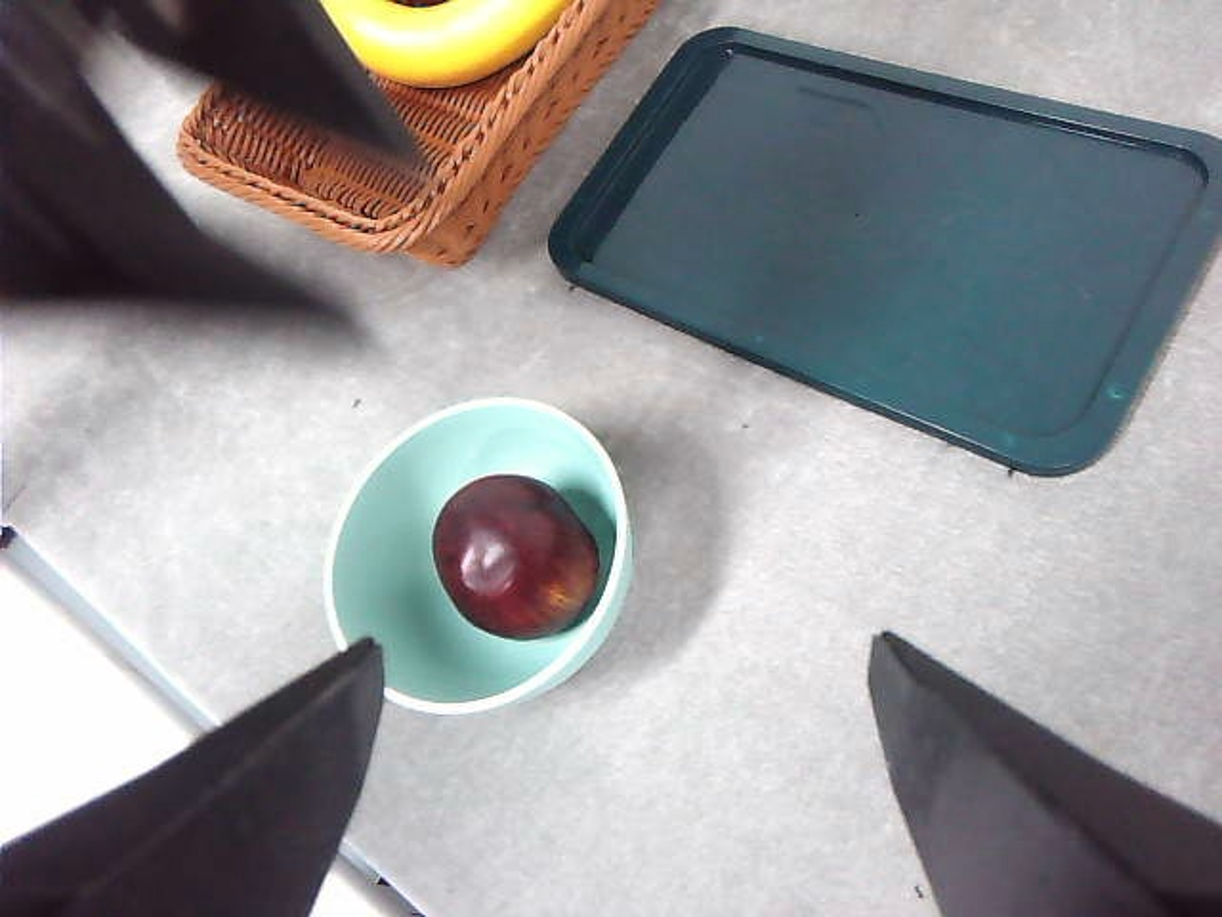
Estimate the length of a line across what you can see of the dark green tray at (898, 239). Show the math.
Physical span ≈ 26.9 cm
Edges: (638, 107), (1175, 329)
Apparent span = √((1175 − 638)² + (329 − 107)²) = 581 px
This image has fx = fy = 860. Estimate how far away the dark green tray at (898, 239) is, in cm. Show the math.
Depth = focal length × physical span ÷ apparent span = 860 × 26.9 ÷ 581 = 39.8 cm
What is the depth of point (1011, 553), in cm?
31.1
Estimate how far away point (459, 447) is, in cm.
35.5
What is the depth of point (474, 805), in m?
0.332
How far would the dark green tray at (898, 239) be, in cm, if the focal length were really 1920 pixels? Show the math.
Depth = focal length × physical span ÷ apparent span = 1920 × 26.9 ÷ 581 = 88.9 cm
